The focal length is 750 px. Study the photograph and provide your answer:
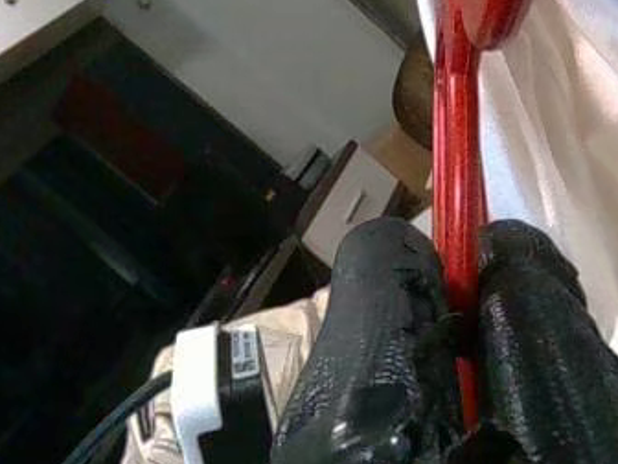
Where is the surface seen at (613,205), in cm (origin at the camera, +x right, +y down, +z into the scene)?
(9.6, -0.8, 22.6)

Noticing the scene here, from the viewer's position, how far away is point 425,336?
2.68 inches

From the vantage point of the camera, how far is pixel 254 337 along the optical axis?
265 mm

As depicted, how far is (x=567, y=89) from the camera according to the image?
22.8 centimetres

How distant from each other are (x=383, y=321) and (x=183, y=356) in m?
0.199

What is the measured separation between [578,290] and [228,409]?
0.182 m

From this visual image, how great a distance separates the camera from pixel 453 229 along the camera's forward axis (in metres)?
0.088

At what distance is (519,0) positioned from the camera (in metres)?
0.068

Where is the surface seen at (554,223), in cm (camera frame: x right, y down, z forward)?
(7.3, -0.2, 21.5)

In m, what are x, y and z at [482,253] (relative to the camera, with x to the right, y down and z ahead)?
(0.020, 0.003, 0.086)

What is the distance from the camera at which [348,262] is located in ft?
0.267

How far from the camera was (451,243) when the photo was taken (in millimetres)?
87

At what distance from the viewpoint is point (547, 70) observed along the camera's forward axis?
0.221 m

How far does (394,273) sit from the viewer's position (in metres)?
0.076

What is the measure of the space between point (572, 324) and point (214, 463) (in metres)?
0.199
